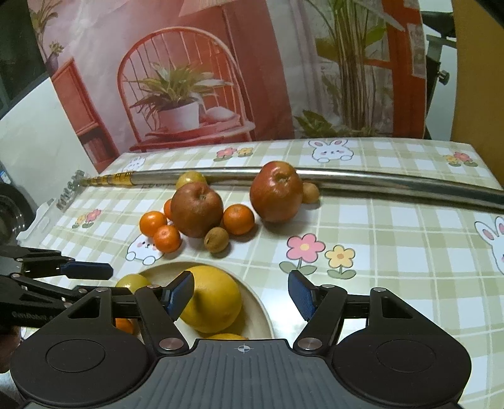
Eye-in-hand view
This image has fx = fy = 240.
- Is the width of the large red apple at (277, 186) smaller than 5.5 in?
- Yes.
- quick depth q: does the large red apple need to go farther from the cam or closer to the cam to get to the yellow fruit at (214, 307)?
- Closer.
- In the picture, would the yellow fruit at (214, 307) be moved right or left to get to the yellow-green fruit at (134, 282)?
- Left.
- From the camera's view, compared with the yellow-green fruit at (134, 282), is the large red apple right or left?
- Right.
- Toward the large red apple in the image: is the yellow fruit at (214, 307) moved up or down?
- Up.
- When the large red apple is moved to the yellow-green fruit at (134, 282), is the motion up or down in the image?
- Down.
